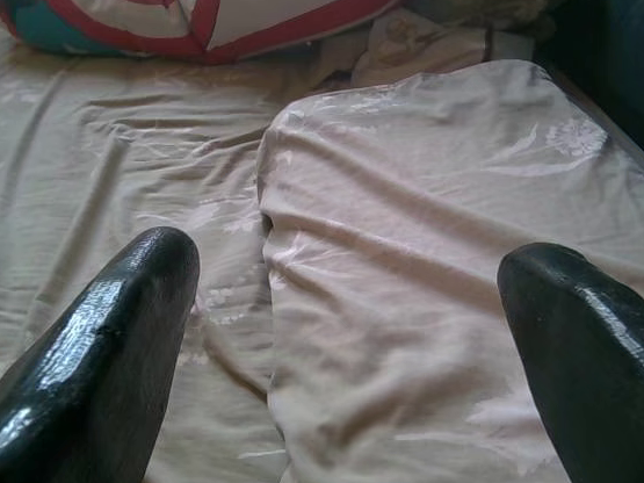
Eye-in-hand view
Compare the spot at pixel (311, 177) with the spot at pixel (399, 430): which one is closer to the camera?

the spot at pixel (399, 430)

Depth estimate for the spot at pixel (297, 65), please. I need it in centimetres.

approx. 84.3 cm

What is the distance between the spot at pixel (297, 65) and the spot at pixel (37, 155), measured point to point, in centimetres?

approx. 45.4 cm

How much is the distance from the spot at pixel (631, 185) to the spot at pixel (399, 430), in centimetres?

approx. 30.8 cm

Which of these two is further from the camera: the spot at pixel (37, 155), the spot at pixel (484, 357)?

the spot at pixel (37, 155)

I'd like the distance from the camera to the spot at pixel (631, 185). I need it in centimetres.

approx. 41.1 cm

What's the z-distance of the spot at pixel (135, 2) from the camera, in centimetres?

approx. 81.8 cm

